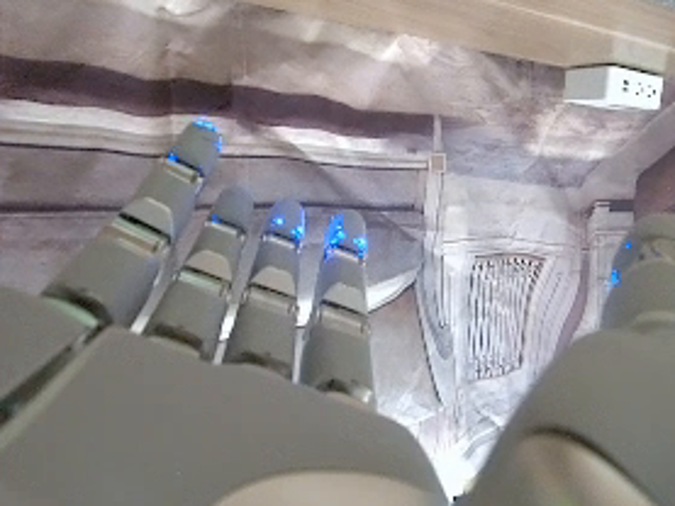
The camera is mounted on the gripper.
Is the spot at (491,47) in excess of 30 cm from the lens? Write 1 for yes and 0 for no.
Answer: 1
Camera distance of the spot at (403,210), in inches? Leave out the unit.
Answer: 27.9
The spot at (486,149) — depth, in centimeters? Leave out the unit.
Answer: 78.7
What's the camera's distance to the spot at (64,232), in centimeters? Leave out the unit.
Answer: 44.6
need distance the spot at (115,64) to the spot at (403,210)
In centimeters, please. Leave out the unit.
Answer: 38.1
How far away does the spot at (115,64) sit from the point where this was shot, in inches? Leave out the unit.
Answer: 18.7
